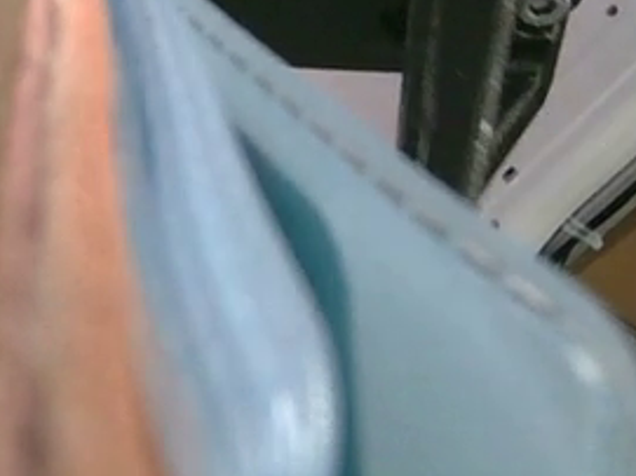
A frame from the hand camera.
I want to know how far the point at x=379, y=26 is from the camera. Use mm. 159
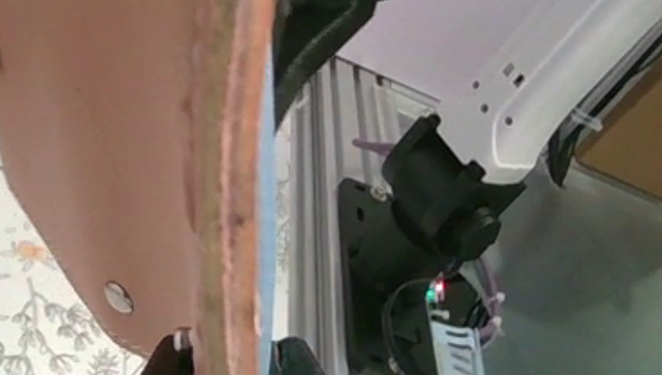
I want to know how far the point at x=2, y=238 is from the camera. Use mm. 490
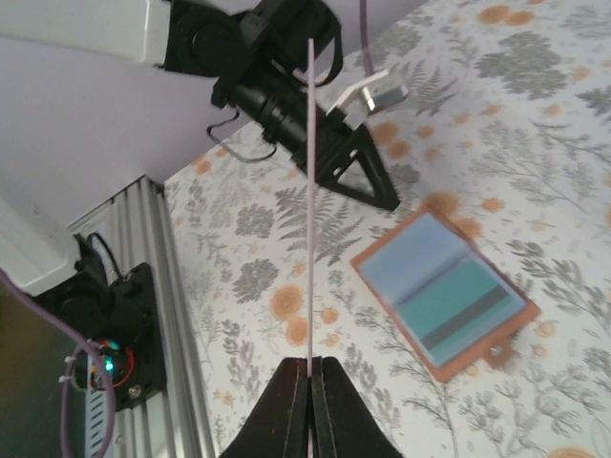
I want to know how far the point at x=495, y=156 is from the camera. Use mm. 441
